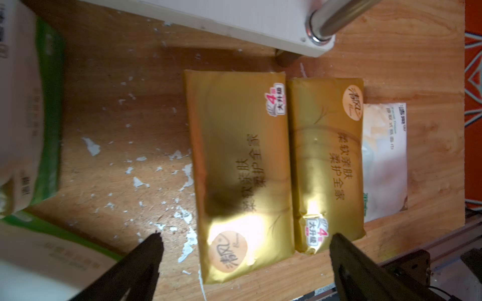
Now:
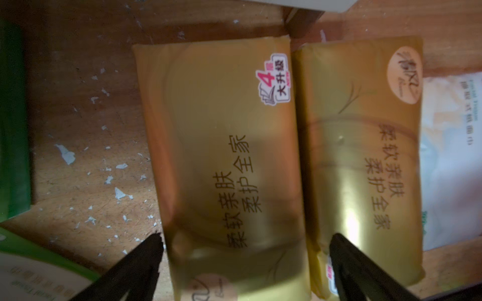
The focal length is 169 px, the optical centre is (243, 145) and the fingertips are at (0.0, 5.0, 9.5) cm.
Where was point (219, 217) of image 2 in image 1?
[238, 189]
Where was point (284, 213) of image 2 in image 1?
[280, 189]
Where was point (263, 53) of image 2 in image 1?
[270, 82]
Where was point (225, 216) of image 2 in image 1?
[242, 189]
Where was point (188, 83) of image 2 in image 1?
[221, 98]
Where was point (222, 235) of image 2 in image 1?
[239, 202]
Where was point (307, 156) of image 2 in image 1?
[293, 151]
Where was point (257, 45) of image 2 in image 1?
[266, 77]
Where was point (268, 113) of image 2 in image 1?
[271, 121]
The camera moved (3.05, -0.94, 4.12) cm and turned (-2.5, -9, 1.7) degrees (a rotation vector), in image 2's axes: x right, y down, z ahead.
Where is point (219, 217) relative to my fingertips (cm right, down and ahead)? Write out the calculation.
Same point in image 1: (238, 189)
Lens distortion: small
Corrected for the turn = (238, 189) rotated by (2.5, 9, -1.7) degrees = (266, 181)
Disparity in x = 266 - 219 = 47 px
Pixels from centre = 266 - 243 = 23 px
Depth = (focal length × move right - pixels from centre × move ahead) / disparity = (169 × 3.05 - 23 × 4.12) / 47 = (515.45 - 94.76) / 47 = 420.69 / 47 = 9.0 cm
Right of the camera ≈ -1.3 cm
Down from the camera ≈ 3.5 cm
Offset = (right, down, depth) - fingertips = (-1.3, 3.5, 9.0) - (0.0, 5.0, 9.5) = (-1.3, -1.5, -0.5) cm
Would the fingertips close on that exact spot? maybe
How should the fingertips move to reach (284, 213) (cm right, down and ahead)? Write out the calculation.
Same point in image 1: (280, 189)
Lens distortion: small
Corrected for the turn = (280, 189) rotated by (2.5, 9, -1.7) degrees = (310, 182)
Disparity in y = 182 - 213 = -31 px
Pixels from centre = 182 - 145 = 37 px
Depth = (focal length × move down - pixels from centre × move ahead) / disparity = (169 × (-0.94) - 37 × 4.12) / (-31) = (-158.86 - 152.44) / (-31) = -311.3 / (-31) = 10.0 cm
Right of the camera ≈ 2.4 cm
Down from the camera ≈ 3.8 cm
Offset = (right, down, depth) - fingertips = (2.4, 3.8, 10.0) - (0.0, 5.0, 9.5) = (2.4, -1.2, 0.5) cm
Would the fingertips close on that exact spot? maybe
